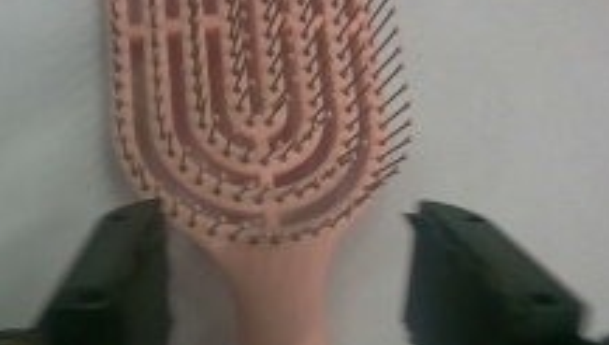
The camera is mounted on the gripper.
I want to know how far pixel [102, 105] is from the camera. I'd say 158 mm.
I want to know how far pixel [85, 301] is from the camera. I'd say 73 mm.
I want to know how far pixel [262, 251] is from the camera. I'd say 141 mm.
